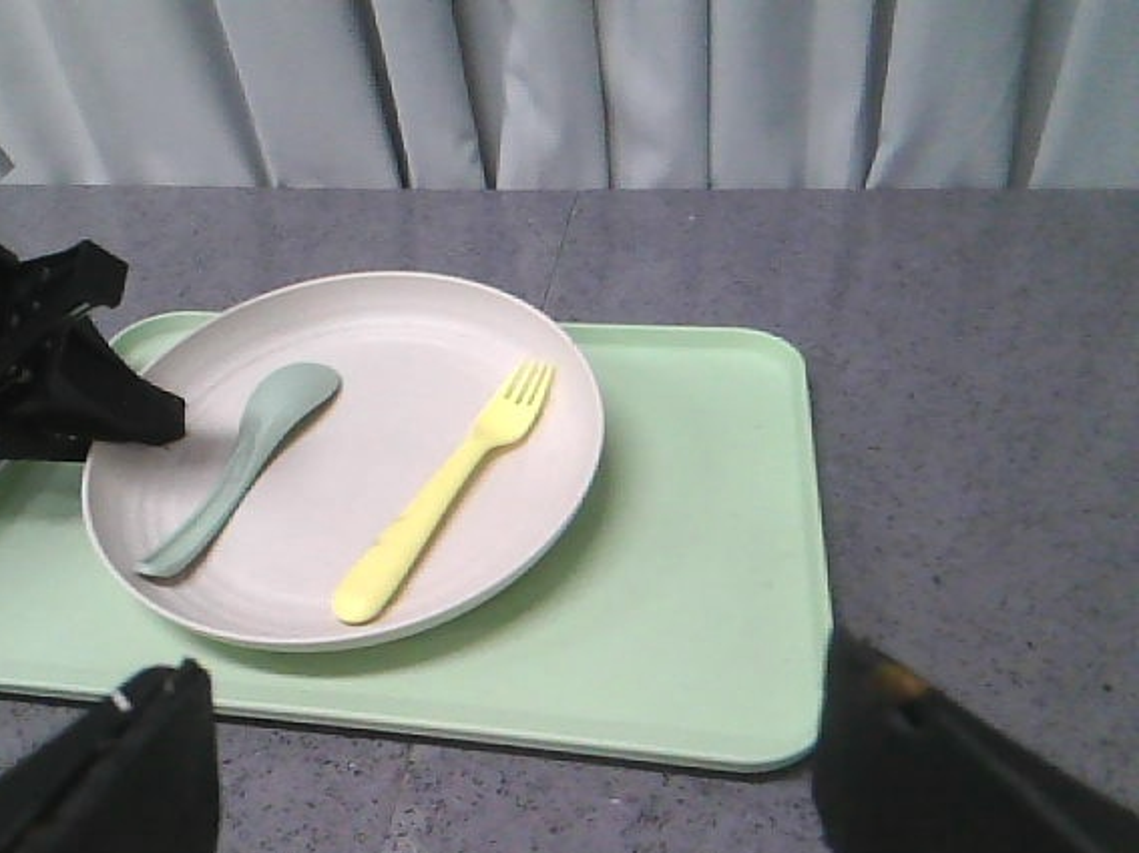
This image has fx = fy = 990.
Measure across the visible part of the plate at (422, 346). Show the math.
True size ~ 22.6 cm
Edges: (95, 545), (594, 379)
Size in pixels = sqrt((594 - 95)**2 + (545 - 379)**2) = 526 px
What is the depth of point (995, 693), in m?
0.347
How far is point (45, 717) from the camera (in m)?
0.373
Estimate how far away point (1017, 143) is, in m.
0.640
